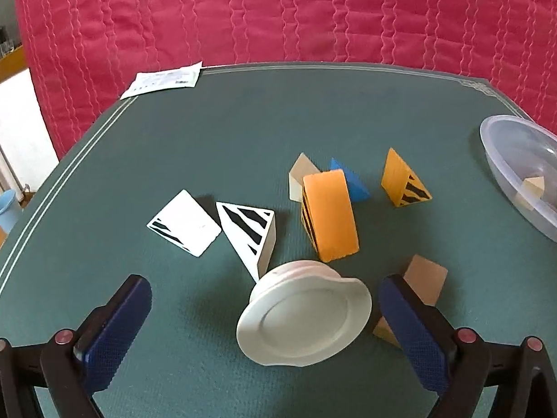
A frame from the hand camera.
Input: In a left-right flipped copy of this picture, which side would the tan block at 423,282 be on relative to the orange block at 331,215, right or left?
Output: Left
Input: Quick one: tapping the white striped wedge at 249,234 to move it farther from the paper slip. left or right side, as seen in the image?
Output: Left
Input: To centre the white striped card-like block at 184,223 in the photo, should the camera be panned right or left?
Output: Left
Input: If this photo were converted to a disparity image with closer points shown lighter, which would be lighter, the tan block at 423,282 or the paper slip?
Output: The tan block
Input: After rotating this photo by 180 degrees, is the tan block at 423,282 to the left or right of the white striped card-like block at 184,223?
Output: Left
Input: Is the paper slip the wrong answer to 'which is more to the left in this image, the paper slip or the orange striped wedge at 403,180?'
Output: No
